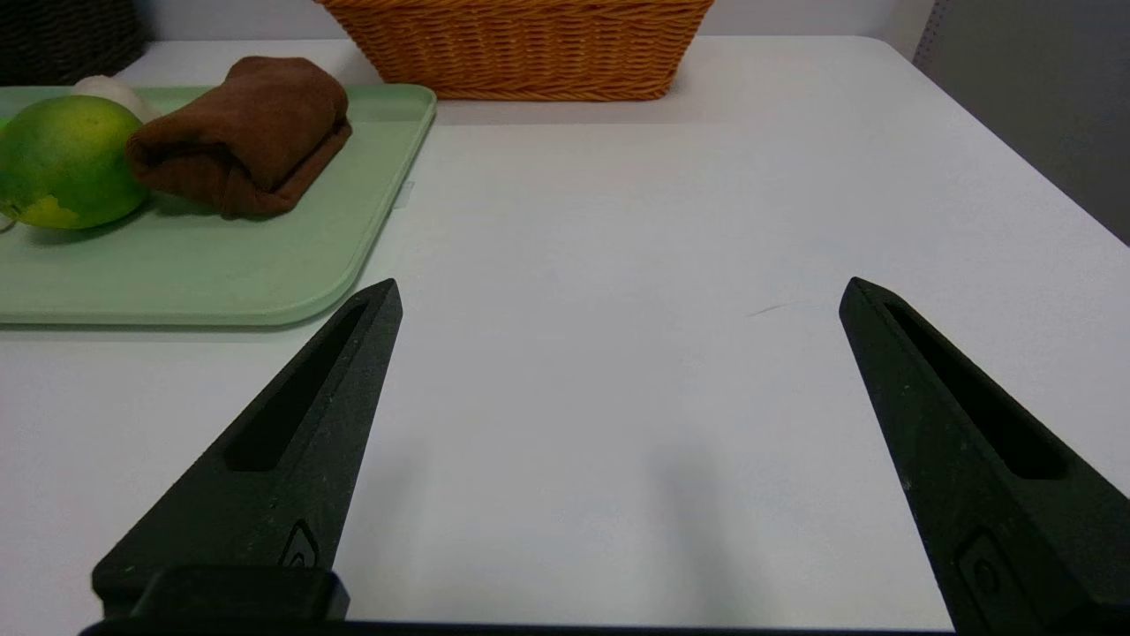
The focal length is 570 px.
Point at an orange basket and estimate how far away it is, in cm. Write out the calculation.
Location: (522, 49)
Edge pixels: (361, 50), (686, 50)
Span in the image = 686 - 361 = 325 px
Actual span ~ 23.8 cm
Depth = focal length * actual span / span in the image = 570 * 23.8 / 325 = 41.7 cm
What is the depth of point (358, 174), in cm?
36.0
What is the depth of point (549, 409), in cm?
22.5
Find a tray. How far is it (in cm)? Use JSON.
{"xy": [265, 283], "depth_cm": 28.2}
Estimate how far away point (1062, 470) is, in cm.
7.3
